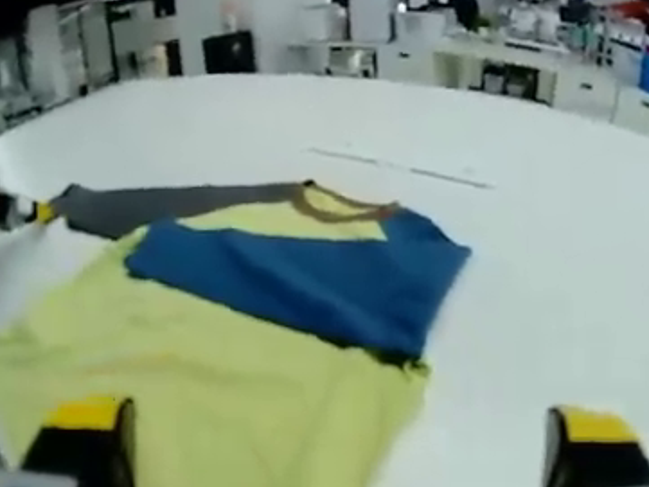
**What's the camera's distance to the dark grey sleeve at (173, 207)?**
45.8 cm.

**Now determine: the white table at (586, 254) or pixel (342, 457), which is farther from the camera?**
The white table at (586, 254).

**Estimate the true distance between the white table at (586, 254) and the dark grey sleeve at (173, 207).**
48.3 cm.

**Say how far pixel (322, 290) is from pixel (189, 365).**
12.1 cm.

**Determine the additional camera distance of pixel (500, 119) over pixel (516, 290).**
43.9 cm.

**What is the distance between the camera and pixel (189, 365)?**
25.4 cm.

